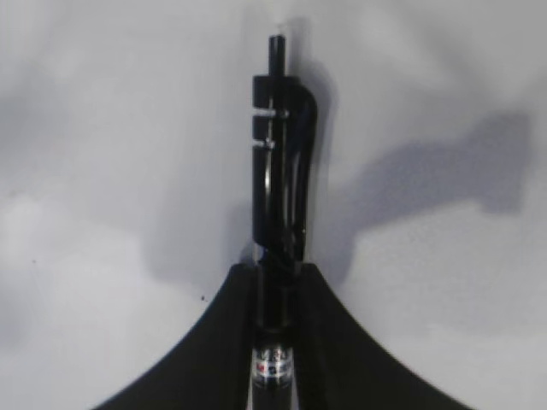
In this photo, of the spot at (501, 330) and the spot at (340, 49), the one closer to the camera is the spot at (340, 49).
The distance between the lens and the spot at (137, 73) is 4 inches.
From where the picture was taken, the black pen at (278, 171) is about 4 inches away.
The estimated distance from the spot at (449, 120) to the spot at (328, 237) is 2 inches.
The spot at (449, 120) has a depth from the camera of 4 inches.
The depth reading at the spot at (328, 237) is 5 inches.
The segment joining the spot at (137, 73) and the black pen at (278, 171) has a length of 2 inches.
